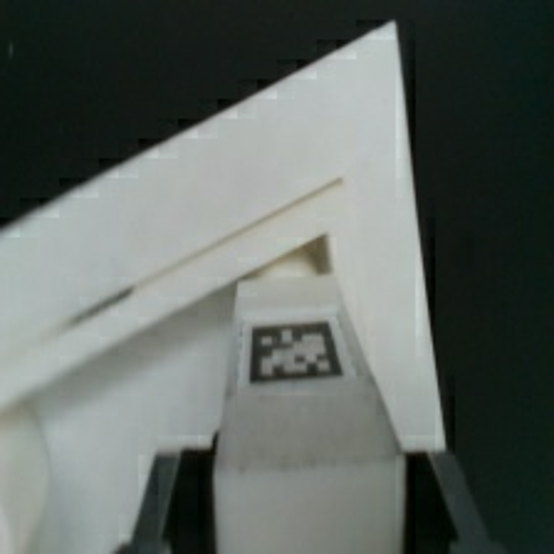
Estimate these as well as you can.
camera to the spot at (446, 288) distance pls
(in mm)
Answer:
156 mm
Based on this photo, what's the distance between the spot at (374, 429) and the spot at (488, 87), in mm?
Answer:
112 mm
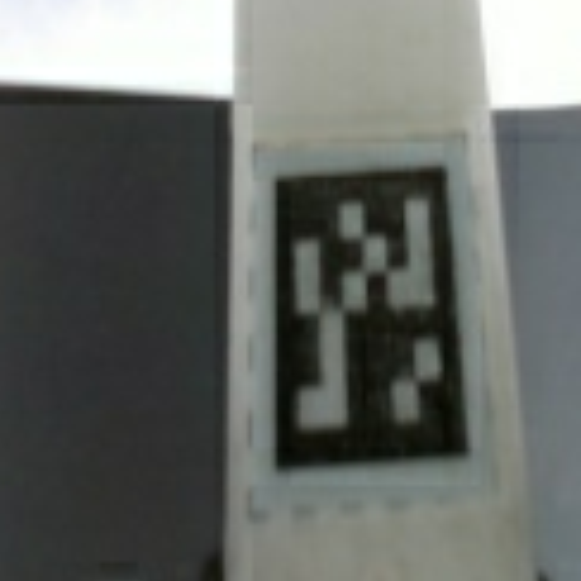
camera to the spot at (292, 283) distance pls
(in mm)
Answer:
81 mm
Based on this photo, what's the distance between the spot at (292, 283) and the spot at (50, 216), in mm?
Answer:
171 mm
